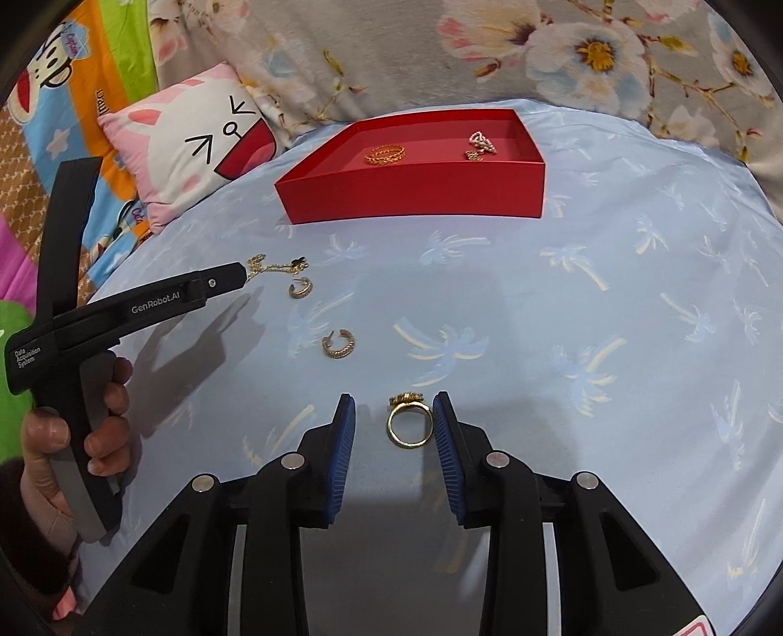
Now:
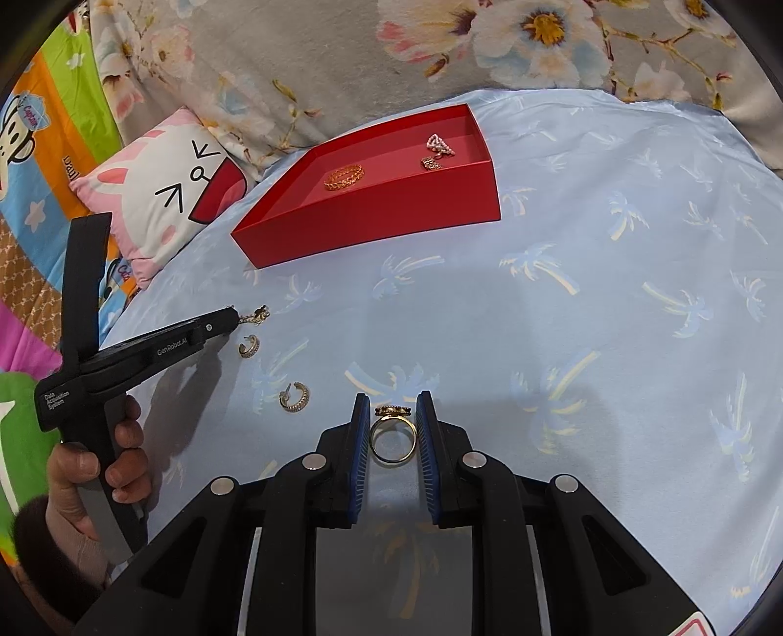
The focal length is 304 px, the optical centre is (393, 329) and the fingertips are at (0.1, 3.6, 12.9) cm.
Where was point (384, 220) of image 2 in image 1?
[429, 198]
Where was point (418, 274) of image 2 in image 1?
[466, 250]
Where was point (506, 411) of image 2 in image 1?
[547, 376]
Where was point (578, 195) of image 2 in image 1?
[609, 211]
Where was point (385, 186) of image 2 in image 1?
[433, 166]
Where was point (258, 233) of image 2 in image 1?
[299, 189]
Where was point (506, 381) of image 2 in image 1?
[547, 351]
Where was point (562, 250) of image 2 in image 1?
[594, 253]
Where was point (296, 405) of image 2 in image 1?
[340, 352]
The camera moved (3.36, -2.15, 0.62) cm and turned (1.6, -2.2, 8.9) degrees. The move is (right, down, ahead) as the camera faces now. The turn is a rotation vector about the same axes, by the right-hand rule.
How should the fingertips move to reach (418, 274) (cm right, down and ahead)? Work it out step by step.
Same point in image 1: (466, 250)
Lens distortion: small
Corrected for the turn = (466, 250) rotated by (-1.6, 2.2, -8.9) degrees = (465, 247)
Parallax in x = 465 - 418 = 47 px
Pixels from centre = 465 - 393 = 72 px
Depth = (focal length · move right - pixels from centre · move ahead) / parallax = (304 · 3.36 - 72 · 0.62) / 47 = (1021.44 - 44.64) / 47 = 976.8 / 47 = 20.8 cm
Right of the camera = (x - centre x) · depth / focal length = (418 - 393) · 20.8 / 304 = 1.7 cm
Down from the camera = (y - centre y) · depth / focal length = (274 - 329) · 20.8 / 304 = -3.8 cm
Offset = (right, down, depth) - fingertips = (1.7, -3.8, 20.8) - (0.1, 3.6, 12.9) = (1.6, -7.4, 7.9) cm
Is that point where the fingertips would close? no
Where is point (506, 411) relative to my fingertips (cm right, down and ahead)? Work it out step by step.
Same point in image 1: (547, 376)
Lens distortion: too large to triangulate
Depth by eye ≈ 12.1 cm
Right of the camera ≈ 4.9 cm
Down from the camera ≈ 3.5 cm
Offset = (right, down, depth) - fingertips = (4.9, 3.5, 12.1) - (0.1, 3.6, 12.9) = (4.8, -0.1, -0.8) cm
Is that point where the fingertips would close? maybe
